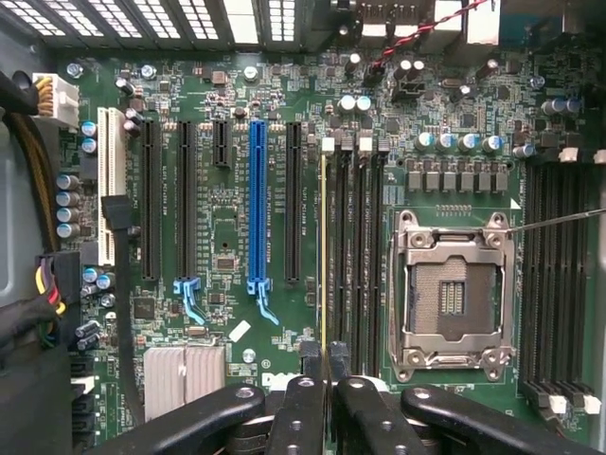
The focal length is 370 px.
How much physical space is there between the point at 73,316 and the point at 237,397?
0.159 m

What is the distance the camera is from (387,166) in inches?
8.64

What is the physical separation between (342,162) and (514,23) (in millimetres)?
127

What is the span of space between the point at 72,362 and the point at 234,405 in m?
0.167

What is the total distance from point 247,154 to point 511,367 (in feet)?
0.674

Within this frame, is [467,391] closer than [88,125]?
No

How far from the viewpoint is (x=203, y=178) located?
21.6cm

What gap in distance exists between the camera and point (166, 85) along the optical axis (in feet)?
0.698

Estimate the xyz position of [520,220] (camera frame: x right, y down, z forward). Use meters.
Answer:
(0.132, -0.007, 0.224)

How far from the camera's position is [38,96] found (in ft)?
0.568

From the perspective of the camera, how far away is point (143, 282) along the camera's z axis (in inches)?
8.56

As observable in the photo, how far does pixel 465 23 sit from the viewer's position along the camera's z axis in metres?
0.191

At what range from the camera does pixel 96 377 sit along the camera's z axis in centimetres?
21.8

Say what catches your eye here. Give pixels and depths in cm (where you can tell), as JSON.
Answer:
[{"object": "motherboard", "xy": [228, 238], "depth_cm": 21.8}, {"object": "CPU socket", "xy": [454, 289], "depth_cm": 22.2}, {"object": "ram", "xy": [324, 246]}]

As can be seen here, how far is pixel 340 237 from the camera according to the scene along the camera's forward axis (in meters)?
0.218

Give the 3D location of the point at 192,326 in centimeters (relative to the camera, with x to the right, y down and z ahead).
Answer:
(-6.4, 5.5, 21.7)
